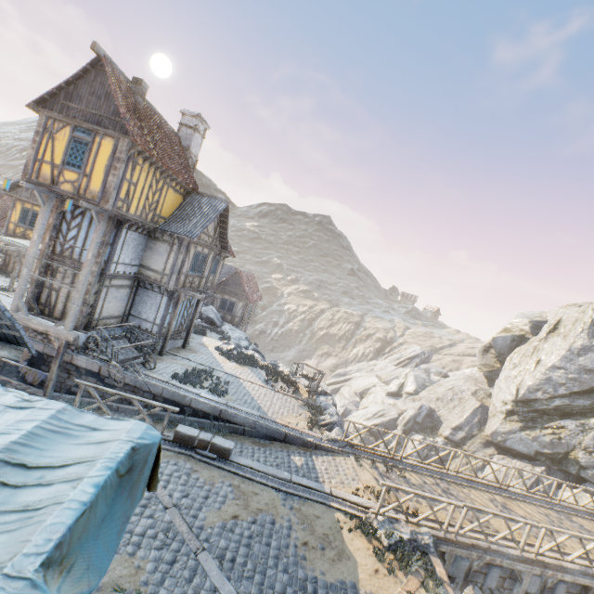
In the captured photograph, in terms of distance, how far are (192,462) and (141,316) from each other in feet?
35.1

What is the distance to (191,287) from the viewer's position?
18.6 meters

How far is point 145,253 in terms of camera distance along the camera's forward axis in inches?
664

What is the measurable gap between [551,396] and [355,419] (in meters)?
19.4

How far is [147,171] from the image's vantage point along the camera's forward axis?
14047mm

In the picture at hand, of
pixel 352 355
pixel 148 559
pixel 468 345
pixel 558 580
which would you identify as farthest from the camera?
pixel 468 345

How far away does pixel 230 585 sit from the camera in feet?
20.6

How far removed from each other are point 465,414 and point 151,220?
108 ft

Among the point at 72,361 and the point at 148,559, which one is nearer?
the point at 148,559

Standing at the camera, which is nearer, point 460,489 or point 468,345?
point 460,489

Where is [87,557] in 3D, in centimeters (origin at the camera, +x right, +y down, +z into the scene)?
(-257, 319, 364)

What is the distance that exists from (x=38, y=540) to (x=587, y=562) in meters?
16.7

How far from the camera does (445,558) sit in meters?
9.99

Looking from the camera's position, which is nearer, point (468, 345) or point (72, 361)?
point (72, 361)

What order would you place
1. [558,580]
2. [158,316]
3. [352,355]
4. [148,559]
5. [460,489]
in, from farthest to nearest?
[352,355] → [158,316] → [460,489] → [558,580] → [148,559]

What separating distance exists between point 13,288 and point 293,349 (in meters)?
43.1

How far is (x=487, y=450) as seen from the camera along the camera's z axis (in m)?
26.9

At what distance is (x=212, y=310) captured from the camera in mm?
29562

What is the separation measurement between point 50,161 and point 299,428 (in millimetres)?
15964

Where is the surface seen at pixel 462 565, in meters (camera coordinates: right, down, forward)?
(5.50, 8.92, 9.86)

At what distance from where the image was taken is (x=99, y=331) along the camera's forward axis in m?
15.3

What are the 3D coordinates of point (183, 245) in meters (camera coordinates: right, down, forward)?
(-6.35, -2.88, 16.58)

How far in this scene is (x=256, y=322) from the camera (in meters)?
60.7
